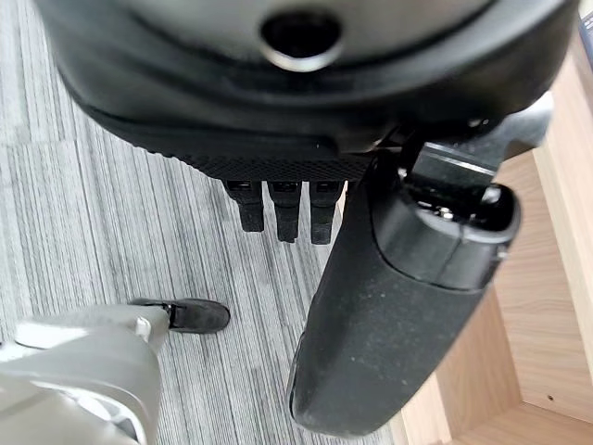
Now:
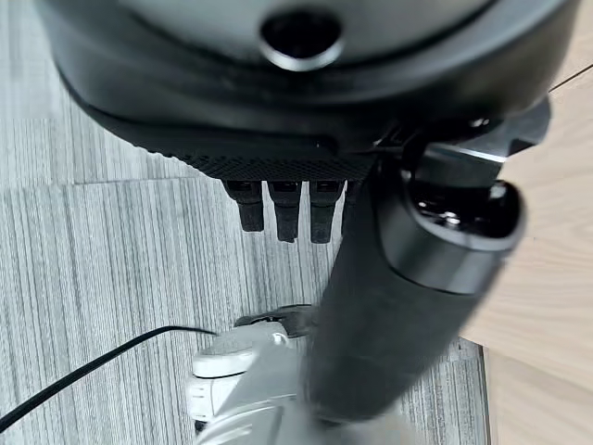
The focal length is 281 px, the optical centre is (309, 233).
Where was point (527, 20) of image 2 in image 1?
on the gripper
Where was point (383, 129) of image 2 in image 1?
on the gripper
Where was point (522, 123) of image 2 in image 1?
on the gripper
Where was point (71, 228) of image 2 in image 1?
out of view
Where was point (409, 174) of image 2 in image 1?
on the gripper
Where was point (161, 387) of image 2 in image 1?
out of view
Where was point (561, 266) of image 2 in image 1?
hidden
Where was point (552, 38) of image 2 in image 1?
on the gripper
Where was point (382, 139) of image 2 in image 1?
on the gripper
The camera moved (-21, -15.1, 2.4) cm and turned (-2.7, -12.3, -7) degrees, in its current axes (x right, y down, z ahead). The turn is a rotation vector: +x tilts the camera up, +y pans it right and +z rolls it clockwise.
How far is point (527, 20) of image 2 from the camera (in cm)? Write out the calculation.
Match in image 1: it moves with the camera, so can't triangulate
Estimated depth ≈ 4.1 cm
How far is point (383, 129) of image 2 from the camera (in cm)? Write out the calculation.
Match in image 1: it moves with the camera, so can't triangulate
Estimated depth ≈ 5.6 cm
